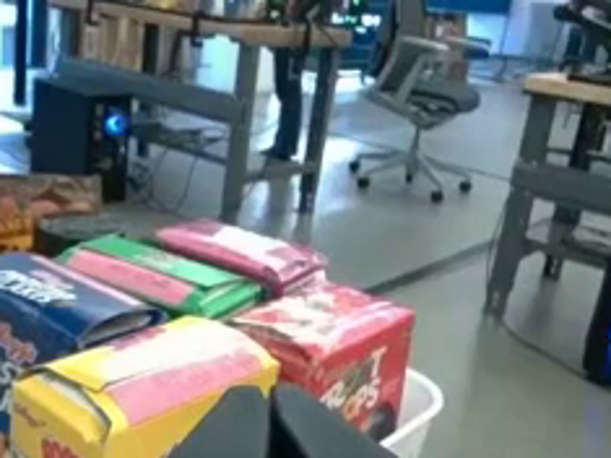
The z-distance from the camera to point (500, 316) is 2.45 metres.
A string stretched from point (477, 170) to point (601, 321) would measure 1.74 metres.
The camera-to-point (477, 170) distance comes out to 3.79 metres.
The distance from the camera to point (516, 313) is 2.53 metres.
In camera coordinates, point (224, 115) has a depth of 2.55 metres.
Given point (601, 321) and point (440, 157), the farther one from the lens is point (440, 157).
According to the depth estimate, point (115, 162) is 2.72 metres from the camera.
